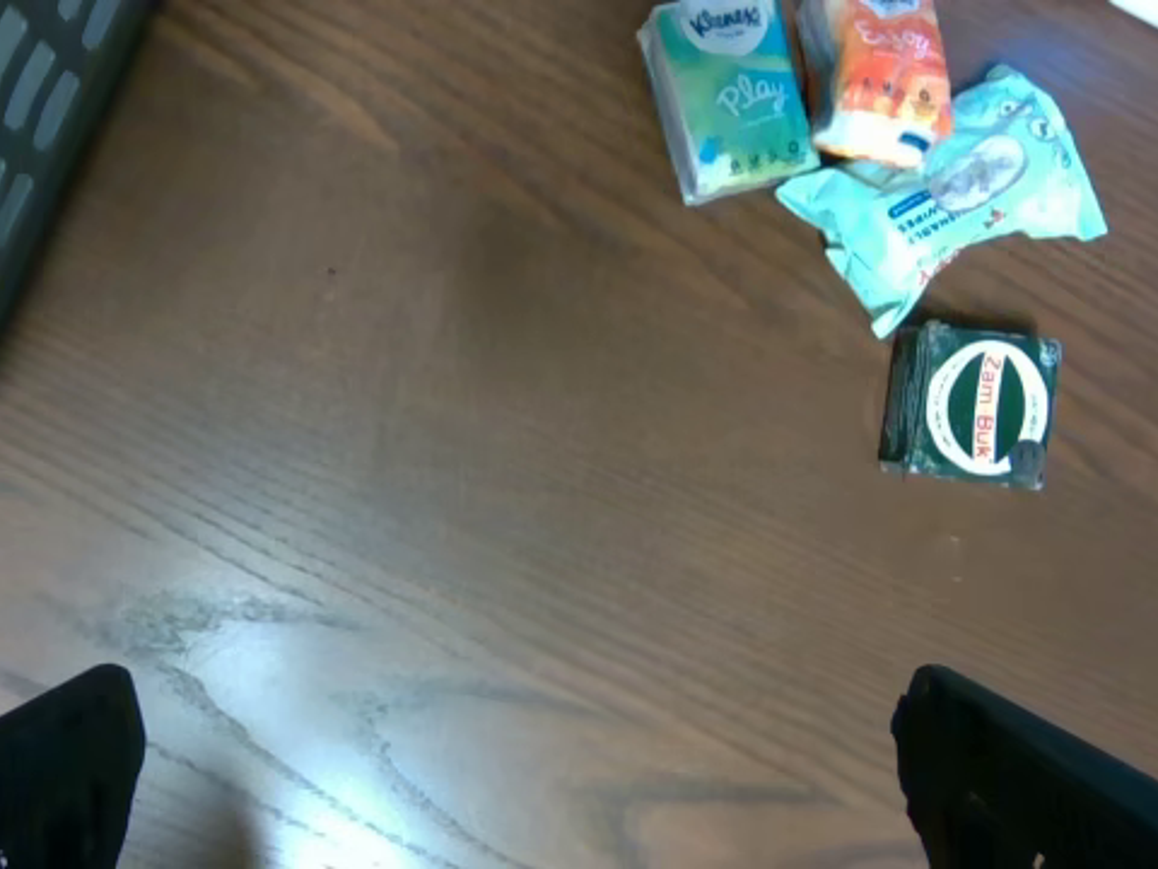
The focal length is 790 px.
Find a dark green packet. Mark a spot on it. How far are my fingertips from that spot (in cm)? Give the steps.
Where the fingertips would meet: pixel (505, 714), depth ≈ 9.5 cm
Dark green packet: pixel (975, 377), depth ≈ 32.3 cm
Forward = object depth - fingertip depth = 32.3 - 9.5 = 22.8 cm
Right of the fingertips ≈ 19.3 cm
Down from the fingertips ≈ -5.8 cm
Distance = √(forward² + right² + down²) = √(22.8² + 19.3² + (-5.8)²) = 30.4 cm
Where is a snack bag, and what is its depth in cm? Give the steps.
Pixel: (874, 49)
Edges: (813, 87), (948, 78)
Span in pixels = √((948 - 813)² + (87 - 78)²) = 135 px
Actual span ≈ 4.9 cm
Distance = focal length × actual span / span in pixels = 790 × 4.9 / 135 = 28.7 cm
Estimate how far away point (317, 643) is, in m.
0.319
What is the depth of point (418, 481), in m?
0.322
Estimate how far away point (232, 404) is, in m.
0.312
